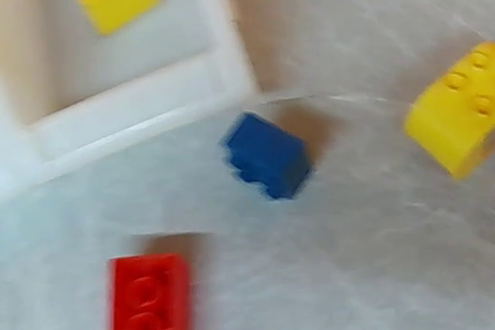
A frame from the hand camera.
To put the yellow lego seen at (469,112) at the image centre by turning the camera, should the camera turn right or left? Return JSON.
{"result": "right"}
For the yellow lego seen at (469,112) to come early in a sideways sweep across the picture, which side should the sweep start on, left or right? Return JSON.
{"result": "right"}
